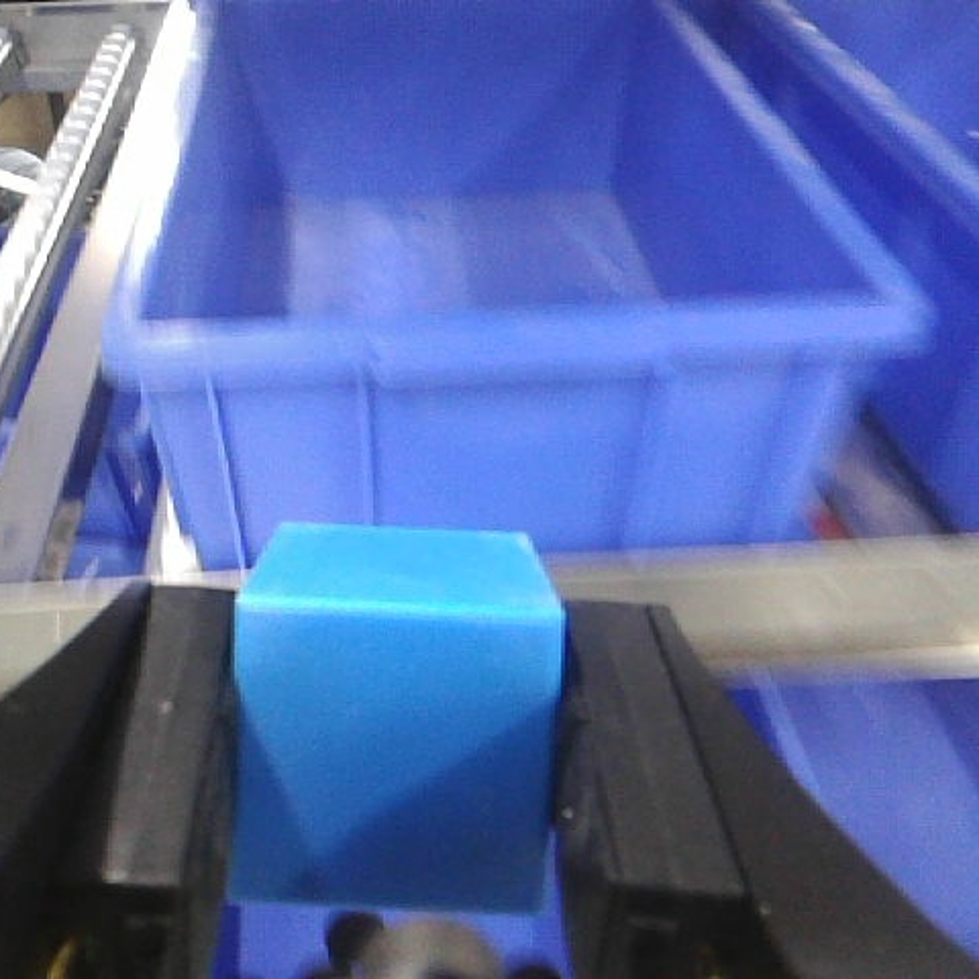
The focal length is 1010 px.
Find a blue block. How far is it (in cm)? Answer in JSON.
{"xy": [398, 661], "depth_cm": 10.0}
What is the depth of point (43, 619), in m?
0.50
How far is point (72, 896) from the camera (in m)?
0.08
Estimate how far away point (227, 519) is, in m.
0.48
